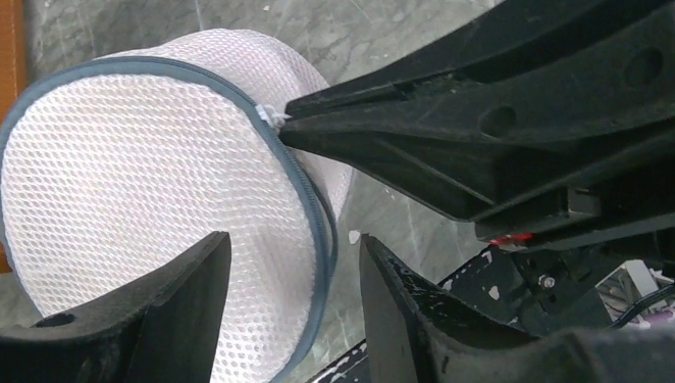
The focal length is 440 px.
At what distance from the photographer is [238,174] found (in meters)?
0.164

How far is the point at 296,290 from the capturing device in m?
0.173

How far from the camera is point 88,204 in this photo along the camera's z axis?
18.1 centimetres

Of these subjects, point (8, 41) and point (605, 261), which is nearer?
point (8, 41)

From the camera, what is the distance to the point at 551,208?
13.3 cm

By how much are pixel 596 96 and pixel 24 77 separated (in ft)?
1.026

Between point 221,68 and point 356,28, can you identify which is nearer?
point 221,68

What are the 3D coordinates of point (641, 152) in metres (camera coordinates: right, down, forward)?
(0.068, -0.009, 0.102)

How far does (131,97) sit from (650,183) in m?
0.169

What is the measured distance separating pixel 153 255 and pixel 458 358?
0.162 m

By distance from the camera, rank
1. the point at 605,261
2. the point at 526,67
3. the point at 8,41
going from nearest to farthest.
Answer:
the point at 526,67
the point at 8,41
the point at 605,261

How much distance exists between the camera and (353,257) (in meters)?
0.343

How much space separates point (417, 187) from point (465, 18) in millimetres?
242

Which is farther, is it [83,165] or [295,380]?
[295,380]

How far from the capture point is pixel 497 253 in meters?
0.369

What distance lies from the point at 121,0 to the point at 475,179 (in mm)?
276

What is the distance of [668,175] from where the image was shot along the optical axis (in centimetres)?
11.3

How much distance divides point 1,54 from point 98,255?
0.560 ft

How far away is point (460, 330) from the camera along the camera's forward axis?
2.87 inches

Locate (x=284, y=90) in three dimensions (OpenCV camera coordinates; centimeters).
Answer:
(-2.2, -4.2, 18.3)

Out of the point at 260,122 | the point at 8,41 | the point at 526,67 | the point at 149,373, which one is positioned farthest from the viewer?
the point at 8,41

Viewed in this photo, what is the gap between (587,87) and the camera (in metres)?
0.098

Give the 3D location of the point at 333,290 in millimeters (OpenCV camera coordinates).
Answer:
(-3, 76, 342)
